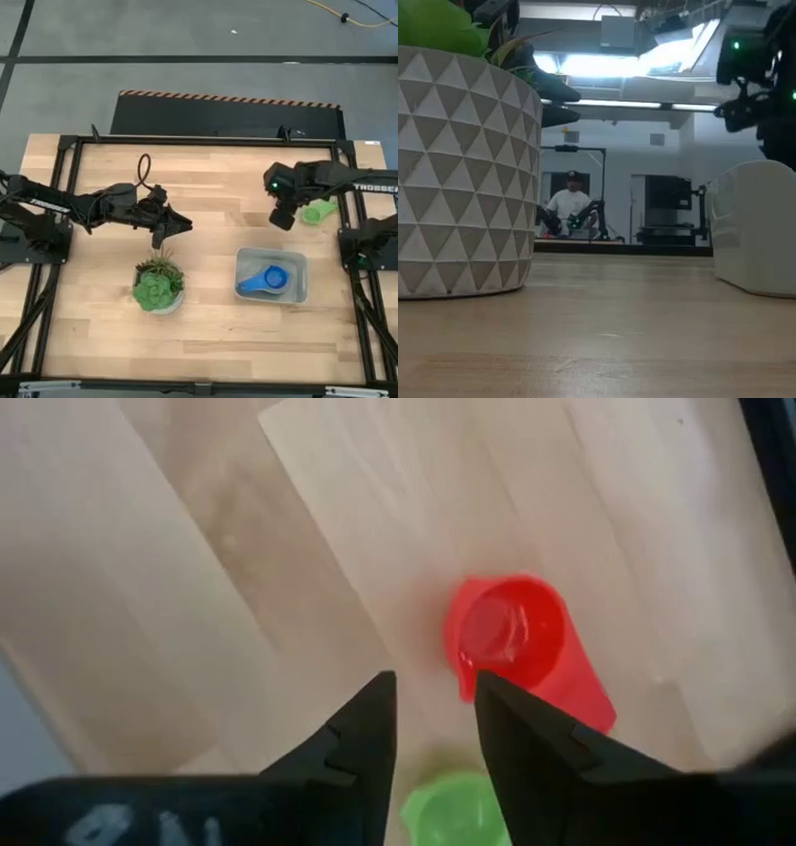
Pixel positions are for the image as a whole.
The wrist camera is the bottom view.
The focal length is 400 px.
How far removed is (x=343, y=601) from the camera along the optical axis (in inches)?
7.72

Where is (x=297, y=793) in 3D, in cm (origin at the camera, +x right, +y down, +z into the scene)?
(-0.9, 1.5, 3.5)

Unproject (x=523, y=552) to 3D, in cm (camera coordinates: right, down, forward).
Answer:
(6.7, -3.7, 21.2)

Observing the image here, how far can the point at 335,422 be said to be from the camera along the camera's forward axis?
183 millimetres

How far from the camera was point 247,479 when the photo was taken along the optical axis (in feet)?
0.589

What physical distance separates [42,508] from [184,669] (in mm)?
88

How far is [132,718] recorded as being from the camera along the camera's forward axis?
184mm

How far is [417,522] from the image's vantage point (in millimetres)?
198

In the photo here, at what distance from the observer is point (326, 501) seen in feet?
0.616

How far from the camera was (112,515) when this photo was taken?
0.562ft

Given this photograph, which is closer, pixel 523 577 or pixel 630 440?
pixel 523 577

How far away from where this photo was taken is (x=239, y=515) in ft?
0.594

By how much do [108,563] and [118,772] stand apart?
0.097 meters

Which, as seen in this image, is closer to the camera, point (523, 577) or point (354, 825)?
point (354, 825)

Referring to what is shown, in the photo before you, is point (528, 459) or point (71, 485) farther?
point (528, 459)

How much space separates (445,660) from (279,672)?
0.084m

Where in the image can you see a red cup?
(525,651)

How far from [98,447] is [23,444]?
0.027m
